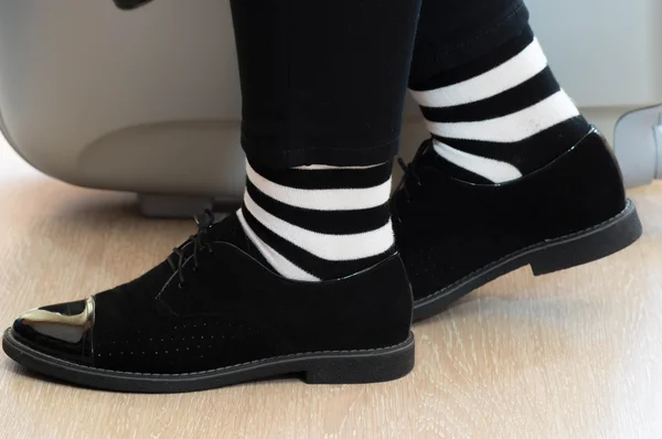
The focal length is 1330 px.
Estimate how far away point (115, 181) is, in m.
1.213
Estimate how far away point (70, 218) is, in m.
1.270
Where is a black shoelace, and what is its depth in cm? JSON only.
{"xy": [196, 243], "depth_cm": 89.7}
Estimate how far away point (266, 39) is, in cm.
79.1
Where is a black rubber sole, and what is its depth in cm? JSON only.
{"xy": [544, 259], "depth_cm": 98.9}
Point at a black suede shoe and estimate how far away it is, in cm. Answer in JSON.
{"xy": [509, 222], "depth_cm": 98.1}
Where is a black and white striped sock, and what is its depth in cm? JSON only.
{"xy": [501, 113], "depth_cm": 95.5}
